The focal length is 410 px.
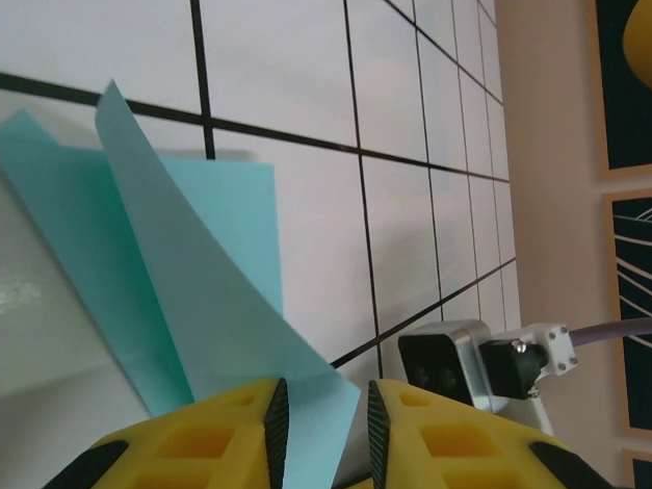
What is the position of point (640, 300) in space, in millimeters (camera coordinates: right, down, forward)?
(408, 72, 532)

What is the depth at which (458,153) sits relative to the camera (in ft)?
1.18

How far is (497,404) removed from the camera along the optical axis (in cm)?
17.6

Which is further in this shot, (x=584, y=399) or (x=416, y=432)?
(x=584, y=399)

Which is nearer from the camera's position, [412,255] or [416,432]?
[416,432]

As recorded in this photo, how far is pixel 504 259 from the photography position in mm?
488

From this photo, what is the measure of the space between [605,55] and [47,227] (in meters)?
0.65

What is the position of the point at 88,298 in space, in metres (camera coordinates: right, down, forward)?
(-0.059, 0.013, 0.101)

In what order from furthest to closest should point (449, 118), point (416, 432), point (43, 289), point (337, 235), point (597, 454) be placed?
point (597, 454), point (449, 118), point (337, 235), point (43, 289), point (416, 432)

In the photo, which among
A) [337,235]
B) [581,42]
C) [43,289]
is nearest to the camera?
[43,289]

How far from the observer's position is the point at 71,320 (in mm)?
97

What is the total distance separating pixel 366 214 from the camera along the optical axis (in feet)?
0.72

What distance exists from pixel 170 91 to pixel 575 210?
0.58 meters

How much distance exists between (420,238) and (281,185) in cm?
14.2

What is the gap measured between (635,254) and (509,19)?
0.36 metres

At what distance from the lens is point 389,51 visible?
25.6 cm

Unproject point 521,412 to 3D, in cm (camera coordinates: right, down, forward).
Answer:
(8.4, 7.2, 17.5)

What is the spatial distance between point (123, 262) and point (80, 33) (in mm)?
59

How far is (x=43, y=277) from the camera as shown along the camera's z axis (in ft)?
0.30

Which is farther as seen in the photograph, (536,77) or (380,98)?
(536,77)

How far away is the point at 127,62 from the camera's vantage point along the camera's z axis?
0.11 metres

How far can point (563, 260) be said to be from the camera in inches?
22.46

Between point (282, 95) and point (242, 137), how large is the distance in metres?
0.03
